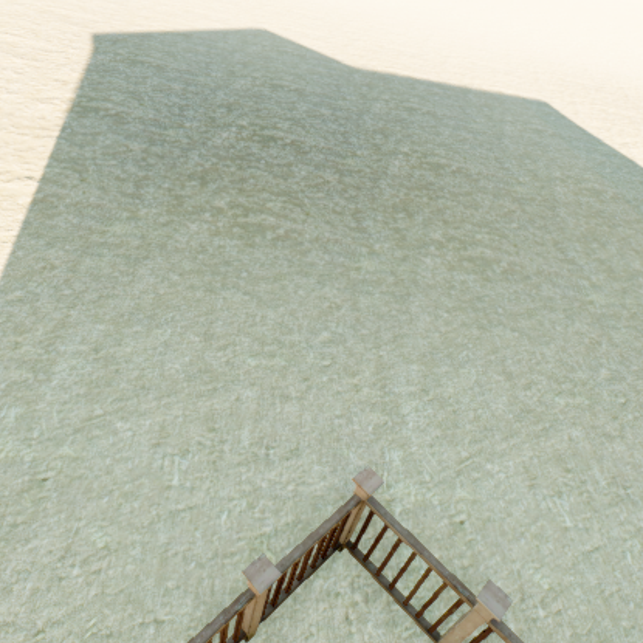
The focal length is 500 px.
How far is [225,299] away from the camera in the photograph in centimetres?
630

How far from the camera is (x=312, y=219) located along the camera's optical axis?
324 inches

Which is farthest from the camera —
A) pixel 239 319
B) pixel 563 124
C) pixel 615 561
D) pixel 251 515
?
pixel 563 124

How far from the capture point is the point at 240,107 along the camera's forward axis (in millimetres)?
11510

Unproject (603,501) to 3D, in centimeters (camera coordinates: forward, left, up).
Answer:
(518, -279, -179)

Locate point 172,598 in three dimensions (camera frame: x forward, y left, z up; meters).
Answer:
(3.69, 1.12, -2.07)

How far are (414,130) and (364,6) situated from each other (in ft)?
57.2

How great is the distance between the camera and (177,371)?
17.4 ft

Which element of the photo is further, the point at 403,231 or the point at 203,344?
the point at 403,231

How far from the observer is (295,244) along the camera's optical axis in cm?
759

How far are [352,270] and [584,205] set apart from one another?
6427 millimetres

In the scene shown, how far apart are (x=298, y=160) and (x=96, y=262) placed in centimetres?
498

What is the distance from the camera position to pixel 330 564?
413 cm

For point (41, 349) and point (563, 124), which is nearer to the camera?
point (41, 349)

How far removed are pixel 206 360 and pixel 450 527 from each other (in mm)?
2961

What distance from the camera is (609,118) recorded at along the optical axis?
55.0 ft

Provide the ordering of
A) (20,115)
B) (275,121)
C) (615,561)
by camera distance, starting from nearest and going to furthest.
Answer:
(615,561), (20,115), (275,121)

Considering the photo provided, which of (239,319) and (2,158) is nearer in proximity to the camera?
(239,319)

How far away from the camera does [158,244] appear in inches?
272

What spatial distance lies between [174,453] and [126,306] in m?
2.16

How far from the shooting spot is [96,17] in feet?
49.7

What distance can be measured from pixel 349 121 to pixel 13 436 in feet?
34.1

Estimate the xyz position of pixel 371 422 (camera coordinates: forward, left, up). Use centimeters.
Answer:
(532, -50, -106)
